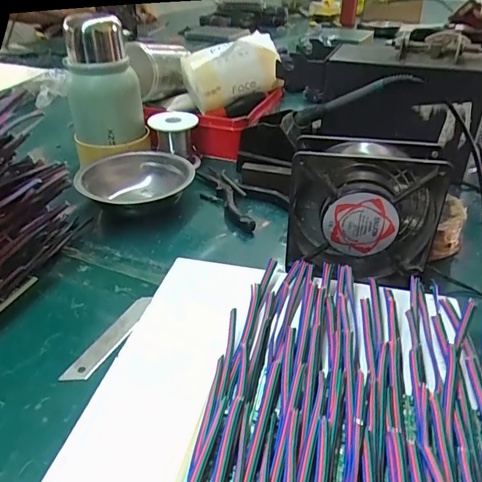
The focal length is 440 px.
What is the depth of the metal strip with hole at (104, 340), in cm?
34.2
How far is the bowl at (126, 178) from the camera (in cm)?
51.0
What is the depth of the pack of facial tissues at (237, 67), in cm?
64.9
